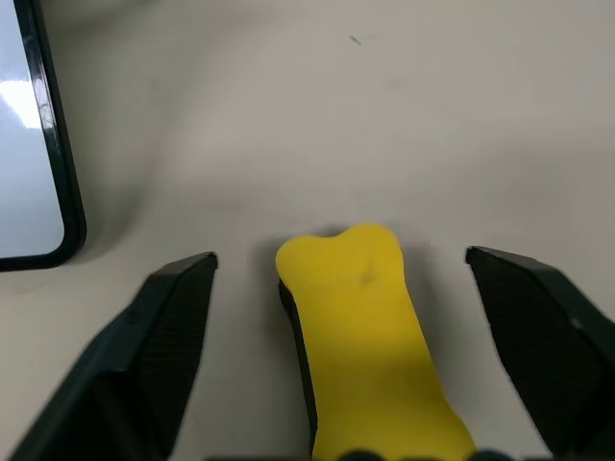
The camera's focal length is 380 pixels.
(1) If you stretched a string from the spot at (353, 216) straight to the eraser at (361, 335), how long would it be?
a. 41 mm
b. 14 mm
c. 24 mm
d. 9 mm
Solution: a
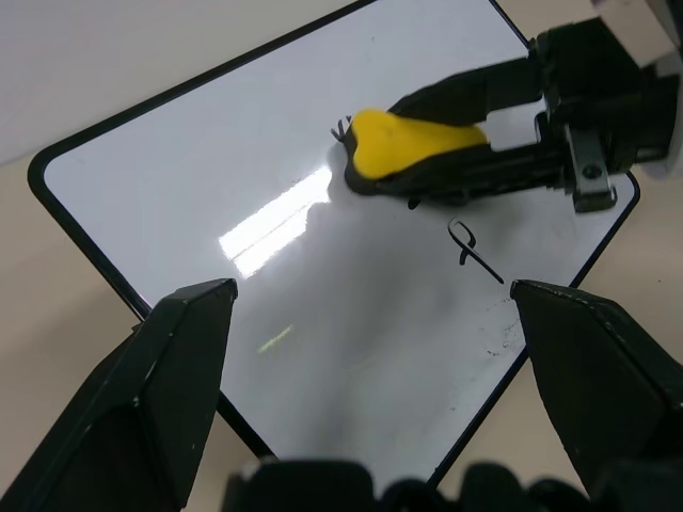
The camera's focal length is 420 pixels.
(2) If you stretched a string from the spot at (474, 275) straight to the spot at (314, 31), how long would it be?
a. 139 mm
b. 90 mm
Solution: a
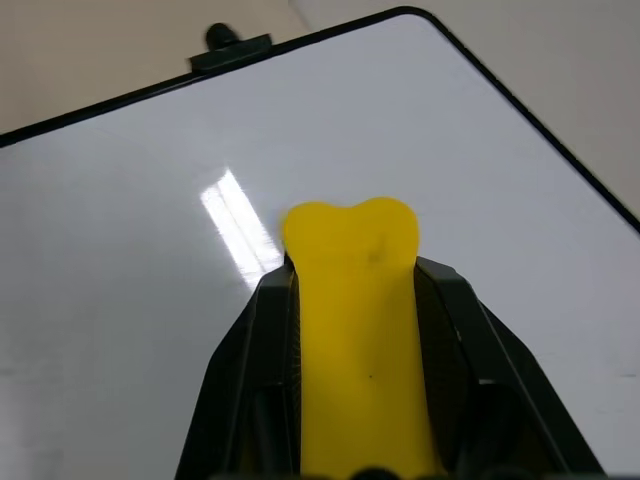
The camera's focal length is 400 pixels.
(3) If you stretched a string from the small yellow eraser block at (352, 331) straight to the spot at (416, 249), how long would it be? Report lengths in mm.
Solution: 27 mm
